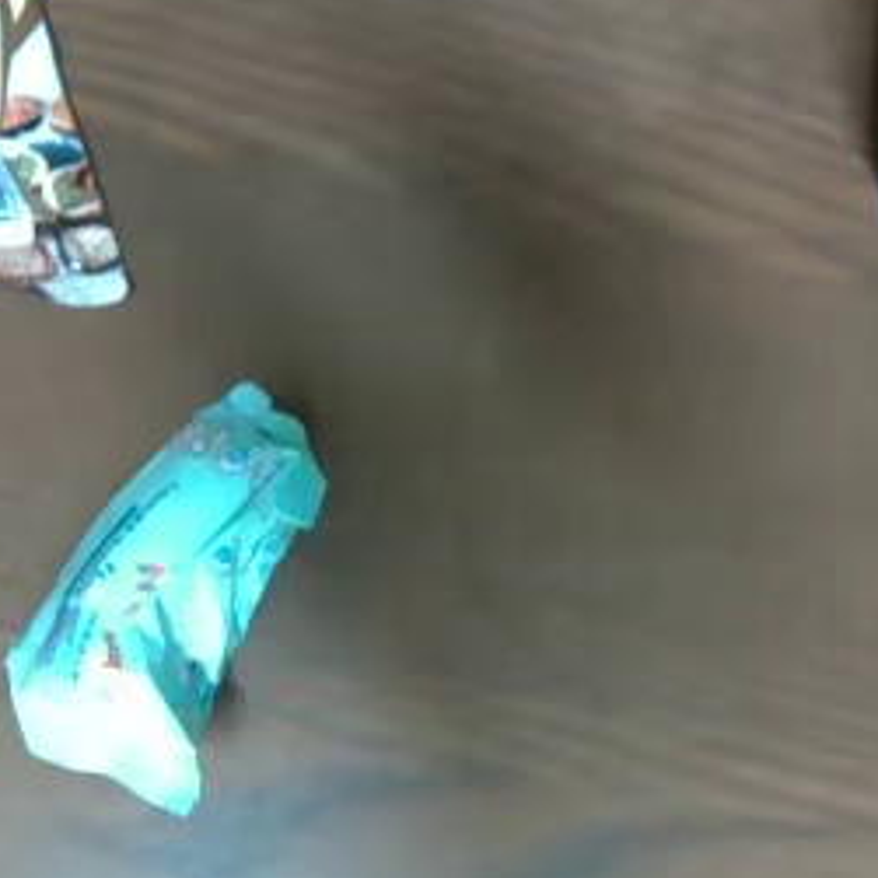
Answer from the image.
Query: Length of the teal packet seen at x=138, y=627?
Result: Measured along its longest side, the teal packet seen at x=138, y=627 is about 12.5 cm.
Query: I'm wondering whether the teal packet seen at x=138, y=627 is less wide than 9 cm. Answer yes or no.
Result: yes
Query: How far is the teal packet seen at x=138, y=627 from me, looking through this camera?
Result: The distance from the camera to the teal packet seen at x=138, y=627 comes out to 29.3 cm.
